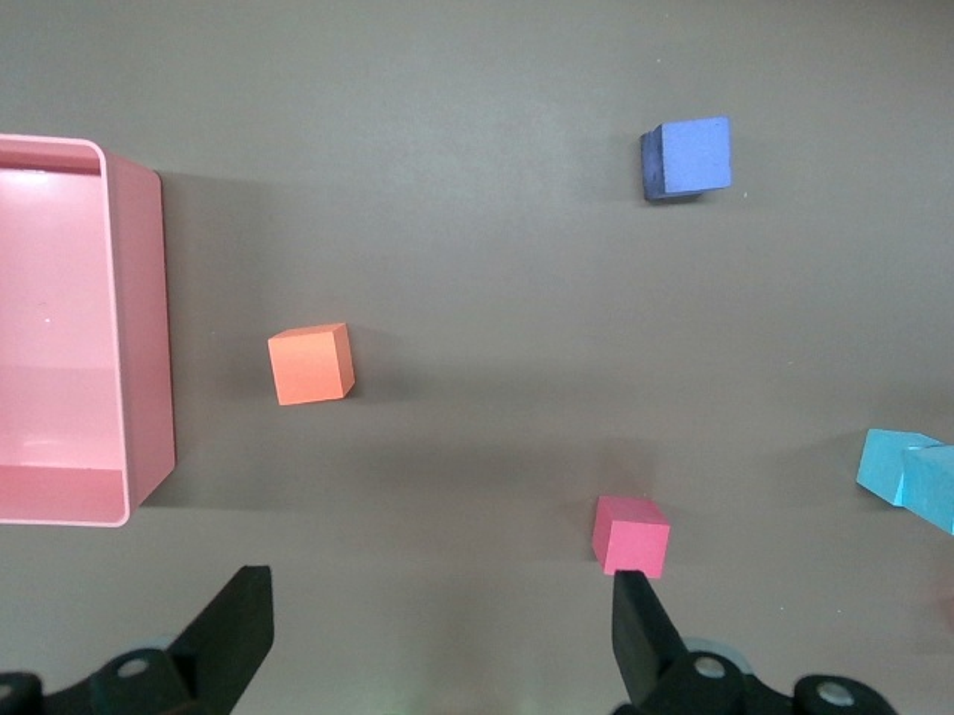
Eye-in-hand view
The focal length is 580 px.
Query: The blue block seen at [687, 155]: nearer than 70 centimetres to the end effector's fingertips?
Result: Yes
